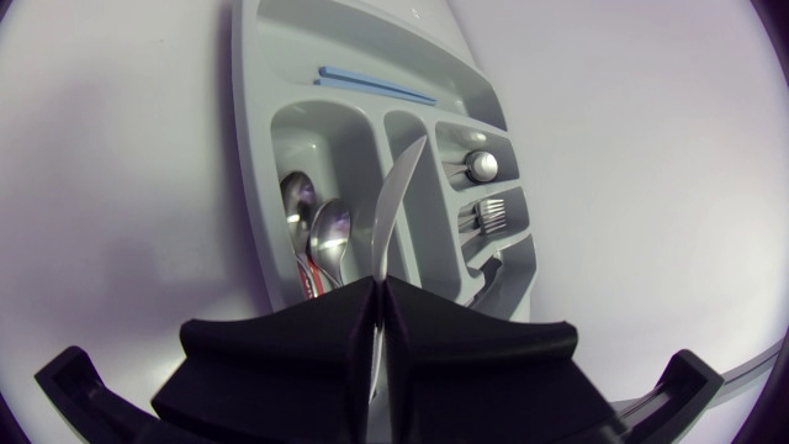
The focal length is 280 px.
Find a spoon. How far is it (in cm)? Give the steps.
Pixel: (329, 234)
Edge pixels: (324, 271), (335, 199)
Span in pixels = √((335 - 324)² + (271 - 199)²) = 73 px
True span ≈ 3.8 cm
Distance from the camera = focal length · true span / span in pixels = 280 · 3.8 / 73 = 14.6 cm
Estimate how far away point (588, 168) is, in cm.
47.1
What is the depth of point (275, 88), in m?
0.107
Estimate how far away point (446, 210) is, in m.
0.179
